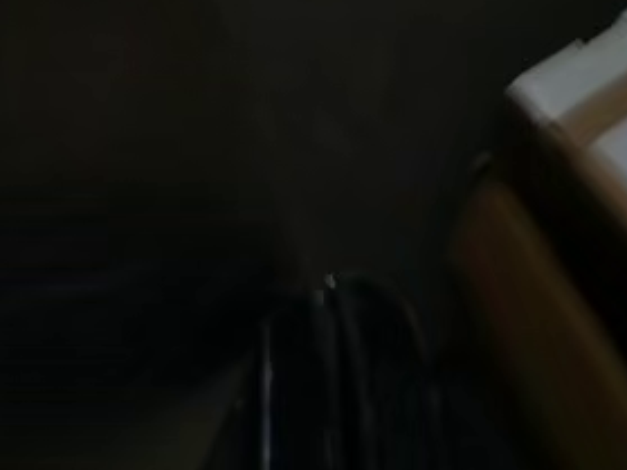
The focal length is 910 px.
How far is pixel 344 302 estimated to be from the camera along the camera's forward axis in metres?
0.096

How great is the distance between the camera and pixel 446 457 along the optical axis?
78 mm

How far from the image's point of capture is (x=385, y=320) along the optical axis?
9.4cm

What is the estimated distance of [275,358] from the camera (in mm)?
89

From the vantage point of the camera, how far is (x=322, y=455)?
3.04 inches

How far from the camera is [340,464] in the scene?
0.076 meters

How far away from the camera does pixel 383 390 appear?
0.084 meters
